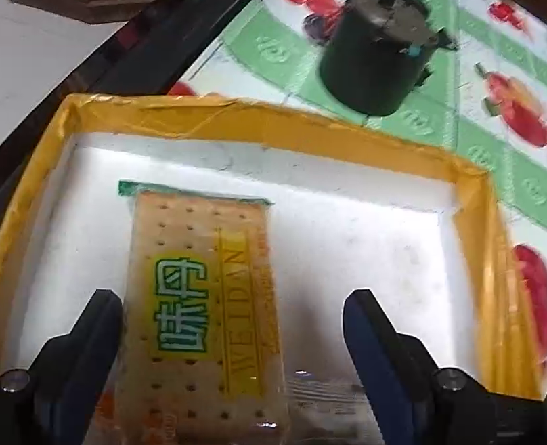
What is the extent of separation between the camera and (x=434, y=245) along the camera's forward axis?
196mm

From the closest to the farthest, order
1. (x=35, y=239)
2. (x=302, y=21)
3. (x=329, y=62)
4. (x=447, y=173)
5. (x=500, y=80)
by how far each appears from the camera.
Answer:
(x=35, y=239) < (x=447, y=173) < (x=329, y=62) < (x=302, y=21) < (x=500, y=80)

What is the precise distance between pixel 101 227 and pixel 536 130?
326 millimetres

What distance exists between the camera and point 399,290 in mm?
181

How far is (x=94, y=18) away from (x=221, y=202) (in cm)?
144.2

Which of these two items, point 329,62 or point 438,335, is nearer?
point 438,335

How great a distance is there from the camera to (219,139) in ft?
0.51

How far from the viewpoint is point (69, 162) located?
0.15 meters

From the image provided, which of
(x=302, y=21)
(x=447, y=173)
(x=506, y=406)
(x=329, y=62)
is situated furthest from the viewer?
(x=302, y=21)

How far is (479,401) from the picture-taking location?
7.1 cm

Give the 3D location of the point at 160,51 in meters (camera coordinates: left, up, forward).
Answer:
(0.059, 0.090, 0.201)

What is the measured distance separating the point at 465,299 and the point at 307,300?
7.7cm

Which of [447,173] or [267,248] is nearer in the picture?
[267,248]

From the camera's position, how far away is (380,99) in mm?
224

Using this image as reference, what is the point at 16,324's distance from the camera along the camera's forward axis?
0.12 m

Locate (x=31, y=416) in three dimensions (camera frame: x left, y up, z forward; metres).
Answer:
(0.045, -0.039, 0.064)

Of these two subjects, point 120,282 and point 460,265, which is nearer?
point 120,282

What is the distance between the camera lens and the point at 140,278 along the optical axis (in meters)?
0.13

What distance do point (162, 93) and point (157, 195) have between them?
0.06 meters

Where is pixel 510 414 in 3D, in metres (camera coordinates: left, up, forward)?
(-0.052, -0.042, 0.072)

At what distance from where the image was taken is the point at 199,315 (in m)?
0.13

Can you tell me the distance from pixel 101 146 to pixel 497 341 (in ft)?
0.60

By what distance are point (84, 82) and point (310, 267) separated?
0.463ft
